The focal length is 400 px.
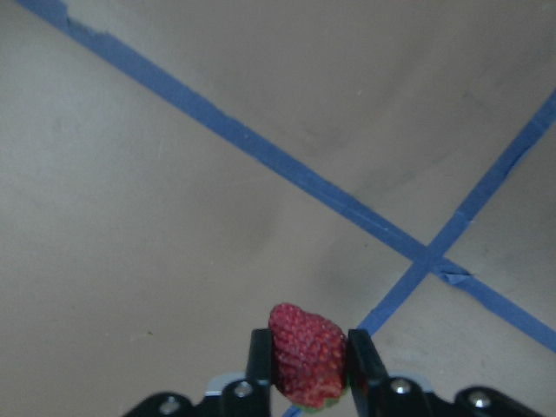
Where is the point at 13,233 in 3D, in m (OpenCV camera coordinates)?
(-0.122, 0.011, 0.184)

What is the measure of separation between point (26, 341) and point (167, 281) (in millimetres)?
81

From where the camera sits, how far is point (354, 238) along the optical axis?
19.2cm

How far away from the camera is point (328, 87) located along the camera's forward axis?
0.554 feet

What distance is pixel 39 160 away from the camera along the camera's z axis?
17.4cm

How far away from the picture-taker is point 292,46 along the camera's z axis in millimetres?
163

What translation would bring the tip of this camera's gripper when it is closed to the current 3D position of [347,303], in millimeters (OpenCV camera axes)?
(23, -10, 43)

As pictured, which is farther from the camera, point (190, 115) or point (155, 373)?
point (155, 373)

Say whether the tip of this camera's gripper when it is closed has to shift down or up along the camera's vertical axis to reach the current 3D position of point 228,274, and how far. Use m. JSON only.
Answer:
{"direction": "up", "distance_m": 0.026}

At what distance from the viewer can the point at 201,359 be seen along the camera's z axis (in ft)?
0.69

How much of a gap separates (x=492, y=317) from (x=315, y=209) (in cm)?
11.2

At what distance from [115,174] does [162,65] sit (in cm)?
5.1

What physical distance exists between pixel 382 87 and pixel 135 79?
0.335ft

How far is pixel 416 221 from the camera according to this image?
0.19 meters

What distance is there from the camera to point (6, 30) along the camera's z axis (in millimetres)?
156

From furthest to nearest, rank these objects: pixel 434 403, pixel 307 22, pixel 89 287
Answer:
1. pixel 89 287
2. pixel 307 22
3. pixel 434 403

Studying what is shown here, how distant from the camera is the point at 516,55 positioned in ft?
0.55

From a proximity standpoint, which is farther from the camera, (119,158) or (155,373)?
(155,373)

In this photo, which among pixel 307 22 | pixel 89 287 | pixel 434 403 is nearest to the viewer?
pixel 434 403

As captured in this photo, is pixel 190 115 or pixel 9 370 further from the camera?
pixel 9 370

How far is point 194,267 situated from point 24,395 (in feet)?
0.40

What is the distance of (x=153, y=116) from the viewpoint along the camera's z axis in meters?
0.17

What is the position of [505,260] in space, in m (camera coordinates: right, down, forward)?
(0.112, 0.025, 0.200)

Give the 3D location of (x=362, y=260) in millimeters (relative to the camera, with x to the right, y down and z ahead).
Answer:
(41, 24, 196)

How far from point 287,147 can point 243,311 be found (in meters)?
0.09

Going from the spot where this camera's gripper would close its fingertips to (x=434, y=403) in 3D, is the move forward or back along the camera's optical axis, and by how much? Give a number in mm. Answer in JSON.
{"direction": "back", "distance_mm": 49}

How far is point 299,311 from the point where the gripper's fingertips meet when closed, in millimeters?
23
